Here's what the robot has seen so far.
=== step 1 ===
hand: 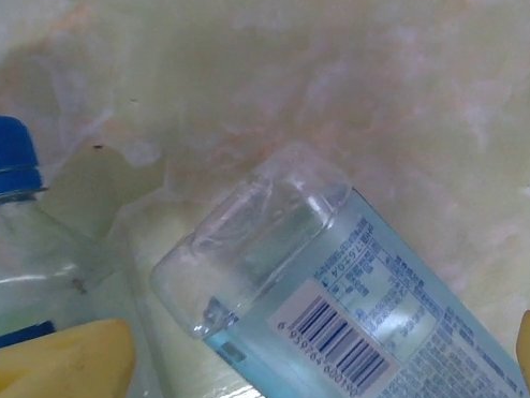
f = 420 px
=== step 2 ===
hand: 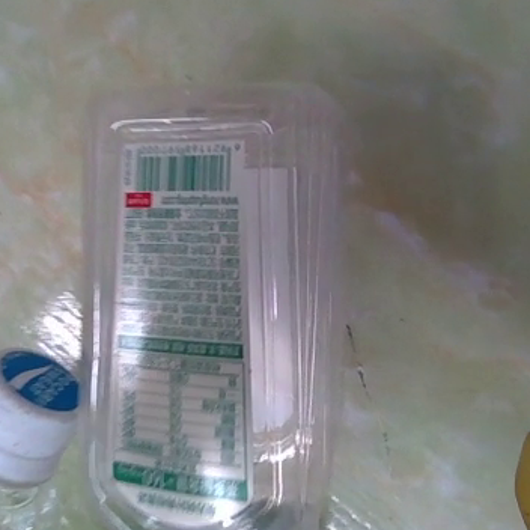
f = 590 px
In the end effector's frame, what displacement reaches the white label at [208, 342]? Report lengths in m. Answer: left 0.002, up 0.006, forward 0.026
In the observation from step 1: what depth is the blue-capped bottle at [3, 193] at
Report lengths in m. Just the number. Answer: 0.108
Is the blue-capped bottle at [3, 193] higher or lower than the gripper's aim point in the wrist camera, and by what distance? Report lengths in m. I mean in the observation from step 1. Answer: up 0.022
